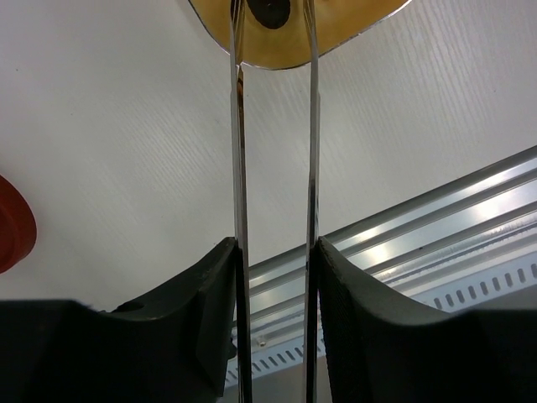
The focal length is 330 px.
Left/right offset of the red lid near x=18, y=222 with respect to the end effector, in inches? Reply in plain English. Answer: The sideways correction needed to align the end effector with the red lid near x=18, y=222 is 8.7 in left.
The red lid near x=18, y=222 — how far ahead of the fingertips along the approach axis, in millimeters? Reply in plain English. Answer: Moving straight along its axis, the tool tip reaches the level of the red lid near x=18, y=222 after 83 mm.
